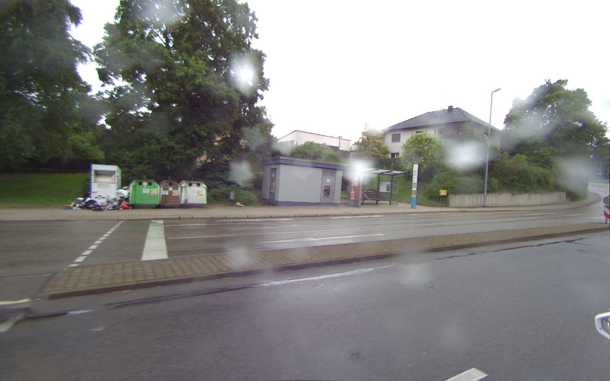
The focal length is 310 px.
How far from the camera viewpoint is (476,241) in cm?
876

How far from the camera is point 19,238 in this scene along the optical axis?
8.28 metres

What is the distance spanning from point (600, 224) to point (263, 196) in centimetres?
1983

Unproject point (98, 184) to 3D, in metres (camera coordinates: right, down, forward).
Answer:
(-11.03, -0.44, 16.53)

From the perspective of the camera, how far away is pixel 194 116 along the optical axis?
20531 millimetres

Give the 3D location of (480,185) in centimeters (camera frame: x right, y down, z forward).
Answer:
(1599, -66, 2896)

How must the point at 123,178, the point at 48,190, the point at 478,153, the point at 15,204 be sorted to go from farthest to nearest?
the point at 478,153 > the point at 48,190 > the point at 123,178 > the point at 15,204

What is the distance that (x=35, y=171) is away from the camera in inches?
1210

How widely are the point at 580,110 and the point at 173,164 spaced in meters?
41.6

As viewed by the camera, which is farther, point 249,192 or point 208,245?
point 249,192

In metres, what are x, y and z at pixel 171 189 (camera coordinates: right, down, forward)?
(-7.70, -0.21, 17.78)

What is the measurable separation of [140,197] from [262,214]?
668 centimetres

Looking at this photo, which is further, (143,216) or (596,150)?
(596,150)

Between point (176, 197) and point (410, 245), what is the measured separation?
14.4m

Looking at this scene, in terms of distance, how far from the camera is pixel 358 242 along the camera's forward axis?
7.92 metres

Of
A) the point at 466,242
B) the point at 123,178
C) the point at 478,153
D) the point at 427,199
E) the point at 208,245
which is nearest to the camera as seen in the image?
the point at 208,245

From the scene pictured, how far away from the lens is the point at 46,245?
7273 mm

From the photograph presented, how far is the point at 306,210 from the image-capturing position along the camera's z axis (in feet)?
63.4

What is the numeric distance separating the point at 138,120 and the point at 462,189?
2691 cm

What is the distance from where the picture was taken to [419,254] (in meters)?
7.14

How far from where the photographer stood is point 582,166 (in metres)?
37.0

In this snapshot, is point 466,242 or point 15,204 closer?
point 466,242

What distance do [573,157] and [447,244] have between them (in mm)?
38679
